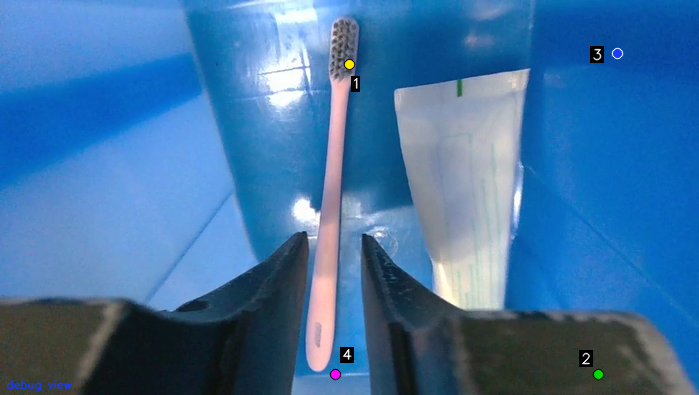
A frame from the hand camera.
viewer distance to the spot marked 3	0.09 m
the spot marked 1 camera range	0.13 m
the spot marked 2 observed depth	0.03 m
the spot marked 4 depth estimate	0.22 m
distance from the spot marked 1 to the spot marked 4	0.18 m
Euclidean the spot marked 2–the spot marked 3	0.09 m
